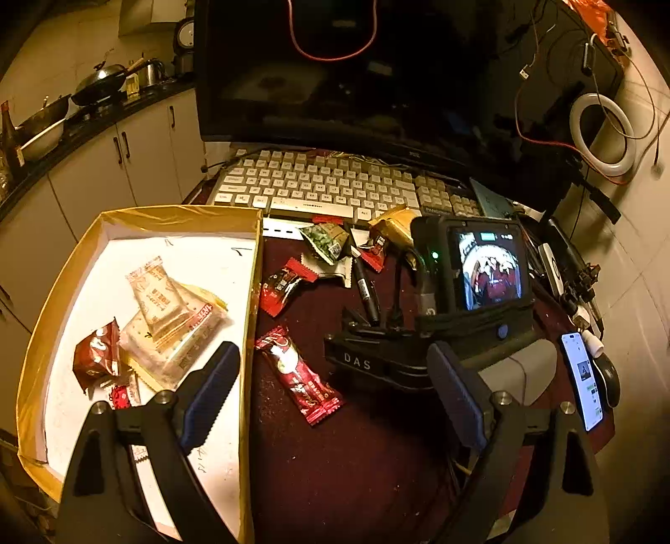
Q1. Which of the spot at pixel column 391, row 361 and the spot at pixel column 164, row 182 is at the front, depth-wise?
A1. The spot at pixel column 391, row 361

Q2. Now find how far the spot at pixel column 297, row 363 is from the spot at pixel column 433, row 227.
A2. 5.5 inches

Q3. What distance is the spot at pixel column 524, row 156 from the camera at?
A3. 12.9 inches

